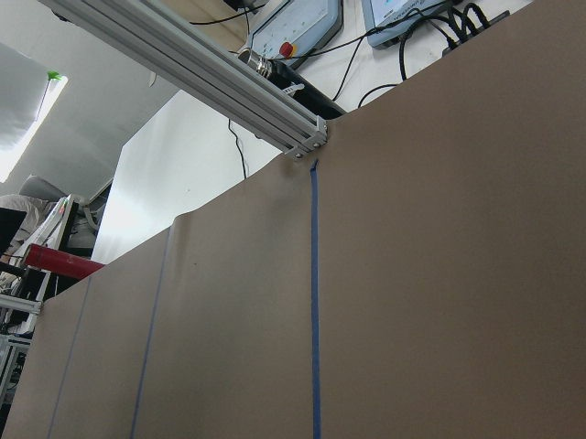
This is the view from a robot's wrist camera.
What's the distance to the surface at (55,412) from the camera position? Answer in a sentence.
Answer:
That's 93.7 centimetres.
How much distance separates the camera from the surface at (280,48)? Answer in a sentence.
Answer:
I'd estimate 89.0 centimetres.
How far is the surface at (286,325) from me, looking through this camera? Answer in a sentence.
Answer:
That's 49.9 centimetres.
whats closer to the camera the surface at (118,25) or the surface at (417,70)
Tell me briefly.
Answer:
Closer: the surface at (118,25)
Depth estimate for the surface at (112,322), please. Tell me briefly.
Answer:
Roughly 88.4 centimetres.
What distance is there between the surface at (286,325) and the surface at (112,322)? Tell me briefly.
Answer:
54.2 centimetres
